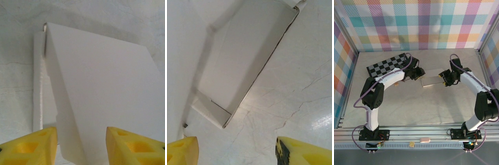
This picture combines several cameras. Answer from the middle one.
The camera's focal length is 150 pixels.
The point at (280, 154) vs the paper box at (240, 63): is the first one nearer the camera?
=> Yes.
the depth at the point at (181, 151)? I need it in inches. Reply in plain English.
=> Seen from the camera, the point at (181, 151) lies at a depth of 2.7 in.
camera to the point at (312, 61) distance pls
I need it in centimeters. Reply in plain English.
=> From the lens, the point at (312, 61) is about 15.6 cm away.
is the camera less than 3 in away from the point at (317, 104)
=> No.
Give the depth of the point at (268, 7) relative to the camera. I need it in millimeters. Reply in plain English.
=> Seen from the camera, the point at (268, 7) lies at a depth of 151 mm.
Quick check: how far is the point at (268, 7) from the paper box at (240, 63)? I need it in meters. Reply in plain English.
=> The direct distance between the point at (268, 7) and the paper box at (240, 63) works out to 0.072 m.
